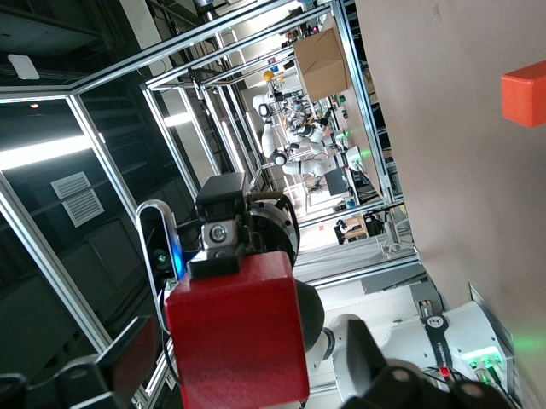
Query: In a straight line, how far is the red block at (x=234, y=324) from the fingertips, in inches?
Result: 0.4 in.
